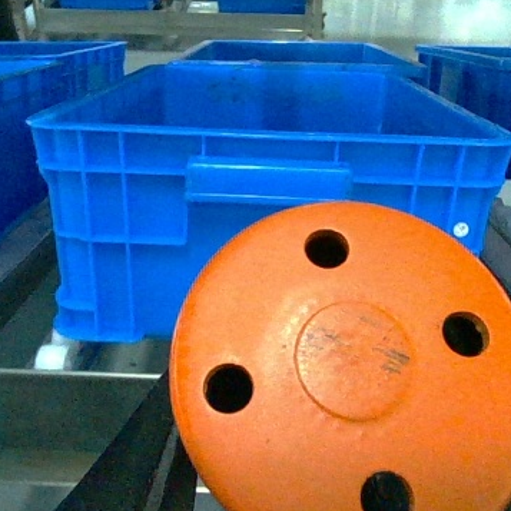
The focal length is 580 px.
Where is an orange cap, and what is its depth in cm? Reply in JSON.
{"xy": [354, 377], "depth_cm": 6.5}
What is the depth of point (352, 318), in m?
0.067
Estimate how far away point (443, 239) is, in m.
0.073
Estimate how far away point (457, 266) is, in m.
0.070
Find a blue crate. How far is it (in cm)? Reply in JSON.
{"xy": [161, 165], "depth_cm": 36.0}
